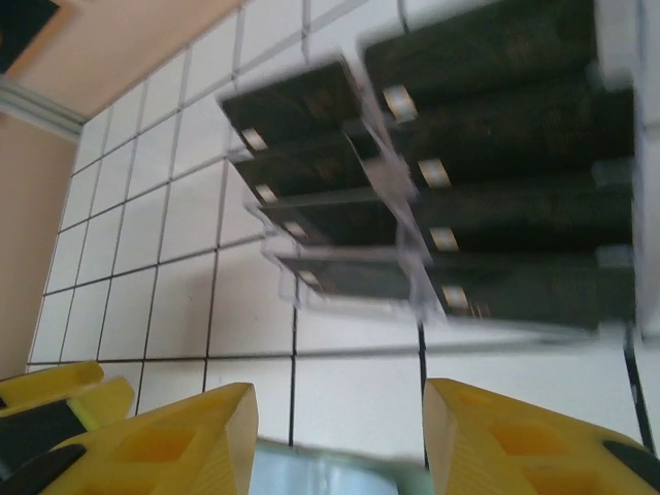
The camera sees the spot at column 143, row 350 at a depth of 41 cm.
From the viewpoint of this photo, the spot at column 427, row 95 is 17 cm away.
Of the spot at column 508, row 274 and the spot at column 549, row 17, the camera is farther from the spot at column 508, row 274.
The spot at column 264, row 420 is at a depth of 30 cm.
